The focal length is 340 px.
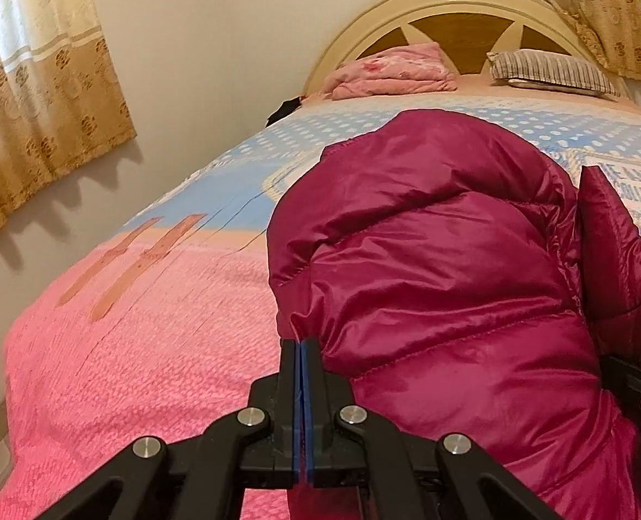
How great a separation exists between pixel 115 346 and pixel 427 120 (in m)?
0.382

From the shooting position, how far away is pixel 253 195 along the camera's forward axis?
60.4cm

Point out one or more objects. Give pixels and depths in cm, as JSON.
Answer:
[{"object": "jacket", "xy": [445, 278], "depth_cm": 12.4}, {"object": "bed", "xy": [117, 376], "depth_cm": 29.0}, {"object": "folded blanket", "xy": [393, 73], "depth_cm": 123.3}]

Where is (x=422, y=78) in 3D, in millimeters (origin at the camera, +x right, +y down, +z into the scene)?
(435, -749, 1205)

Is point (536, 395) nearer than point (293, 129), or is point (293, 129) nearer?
point (536, 395)

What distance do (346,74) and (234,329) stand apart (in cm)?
134.8

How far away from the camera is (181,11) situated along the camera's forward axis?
4.791ft

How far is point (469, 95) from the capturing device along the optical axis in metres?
1.060

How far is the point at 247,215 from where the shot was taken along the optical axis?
1.772ft

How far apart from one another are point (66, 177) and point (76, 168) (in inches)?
2.66

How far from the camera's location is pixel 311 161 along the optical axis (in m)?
0.704

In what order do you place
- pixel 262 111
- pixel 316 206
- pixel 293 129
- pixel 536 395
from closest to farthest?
pixel 536 395, pixel 316 206, pixel 293 129, pixel 262 111

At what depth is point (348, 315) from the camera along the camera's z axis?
0.125m

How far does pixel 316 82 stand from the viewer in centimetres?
181.3

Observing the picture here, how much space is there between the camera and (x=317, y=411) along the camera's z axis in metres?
0.077

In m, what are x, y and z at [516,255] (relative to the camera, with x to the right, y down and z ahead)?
(0.084, -0.002, 0.126)

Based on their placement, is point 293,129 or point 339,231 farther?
point 293,129

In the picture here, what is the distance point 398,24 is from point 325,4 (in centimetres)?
44.5
